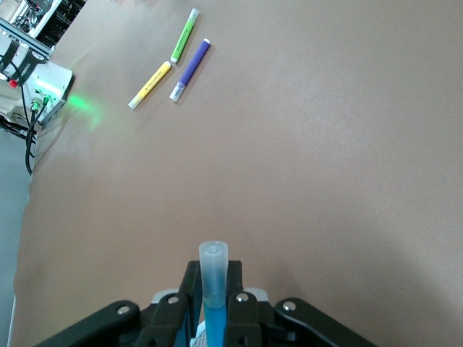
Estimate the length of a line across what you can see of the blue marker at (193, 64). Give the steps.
Physical size ≈ 13.2 cm
Edge pixels: (172, 100), (208, 40)
Size in pixels = √((208 − 172)² + (100 − 40)²) = 70 px
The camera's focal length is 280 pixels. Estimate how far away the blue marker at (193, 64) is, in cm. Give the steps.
Depth = focal length × physical size ÷ size in pixels = 280 × 13.2 ÷ 70 = 52.8 cm
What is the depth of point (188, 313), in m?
0.119
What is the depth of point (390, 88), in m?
0.290
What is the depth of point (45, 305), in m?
0.545
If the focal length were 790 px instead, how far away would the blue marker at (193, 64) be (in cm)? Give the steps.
Depth = focal length × physical size ÷ size in pixels = 790 × 13.2 ÷ 70 = 149.0 cm
